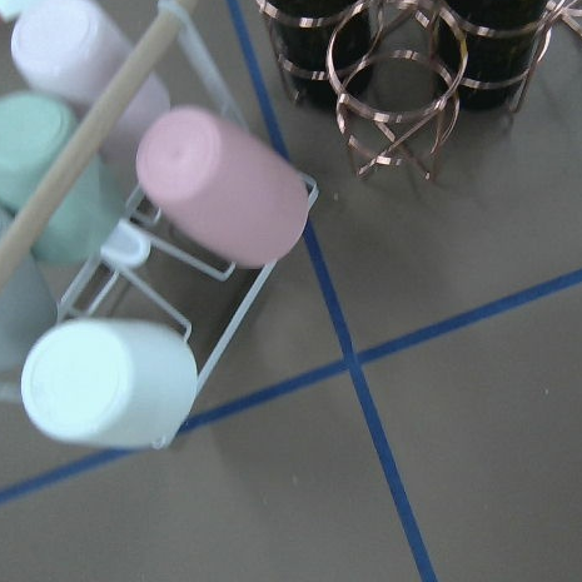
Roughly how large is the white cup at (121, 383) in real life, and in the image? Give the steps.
Physical span ≈ 10.0 cm
Endpoints: (21, 383), (197, 383)
Span in pixels = 197 − 21 = 176 px
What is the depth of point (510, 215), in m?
0.458
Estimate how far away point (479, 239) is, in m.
0.455
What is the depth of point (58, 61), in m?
0.332
